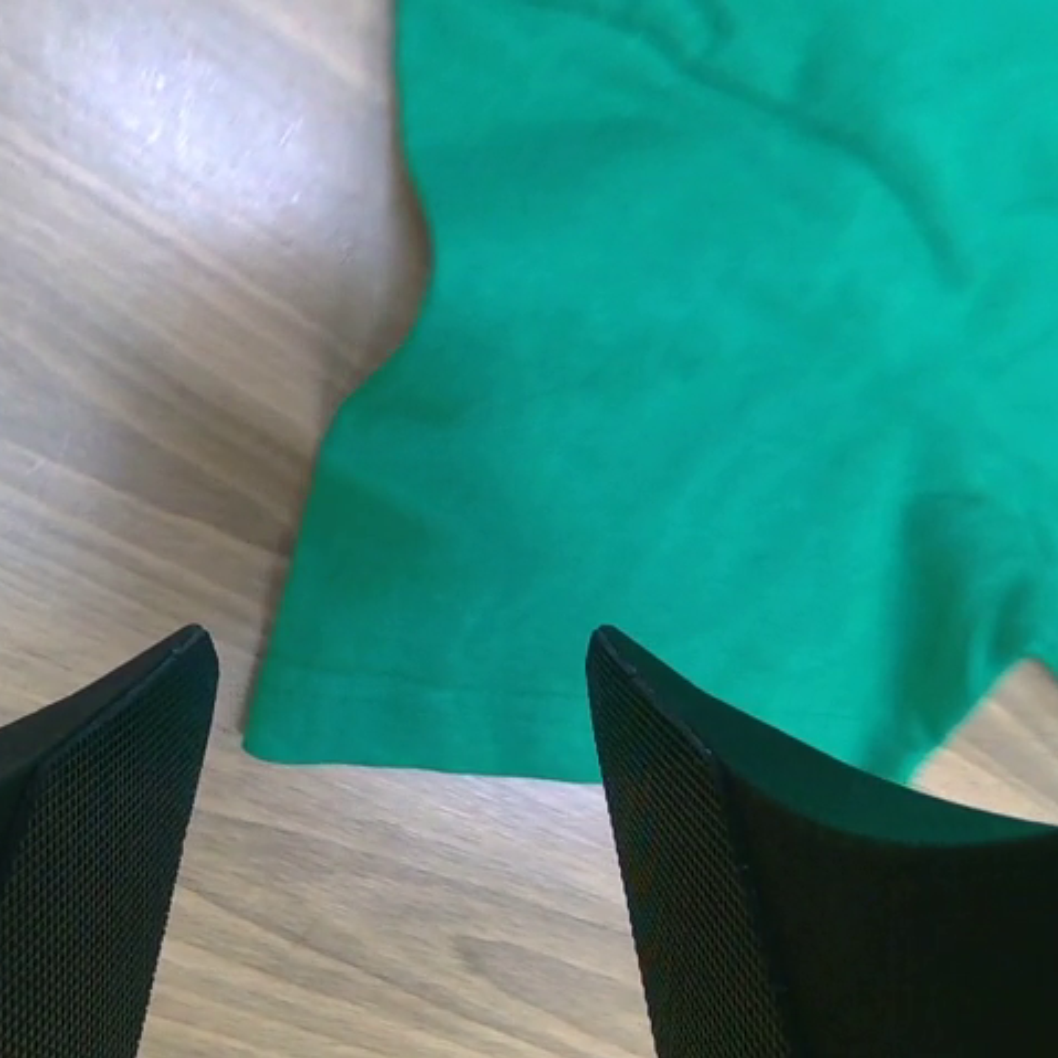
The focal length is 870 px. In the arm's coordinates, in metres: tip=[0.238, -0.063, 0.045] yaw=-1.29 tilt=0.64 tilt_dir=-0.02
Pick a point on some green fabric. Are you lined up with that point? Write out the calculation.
Green fabric: pixel (758, 387)
Where the gripper would land if it went straight down: (367, 591)
Error right in the picture ≈ 0.085 m
Error up in the picture ≈ 0.041 m
Picture right, in the arm's axes = (cos(yaw), sin(yaw)) = (cos(-1.29), sin(-1.29)) = (0.277, -0.961)
Picture up, in the arm's axes = (-sin(yaw), cos(yaw)) = (0.961, 0.277)
Move = error right × picture right + error up × picture up = 0.085 × (0.277, -0.961) + 0.041 × (0.961, 0.277) = (0.063, -0.070) m
New position = tip + move = (0.238, -0.063) + (0.063, -0.070) = (0.301, -0.133) m
Distance to move = √(0.063² + (-0.070)²) = 0.094 m
Lined up (within 0.02 m)? 0.094 ≥ 0.02, so no
